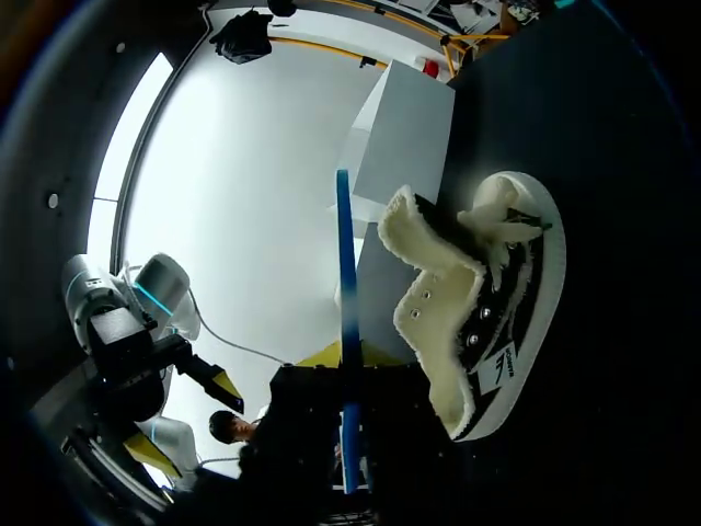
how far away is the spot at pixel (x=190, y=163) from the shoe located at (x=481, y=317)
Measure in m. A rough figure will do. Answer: ~1.84 meters
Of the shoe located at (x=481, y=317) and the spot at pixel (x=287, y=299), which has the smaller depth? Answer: The shoe located at (x=481, y=317)
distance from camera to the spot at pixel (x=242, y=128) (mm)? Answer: ~1320 millimeters
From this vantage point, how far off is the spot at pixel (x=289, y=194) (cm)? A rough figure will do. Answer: ~146 centimeters
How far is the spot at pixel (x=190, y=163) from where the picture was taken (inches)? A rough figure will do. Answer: ~49 inches
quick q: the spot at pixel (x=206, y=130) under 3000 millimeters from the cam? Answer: Yes
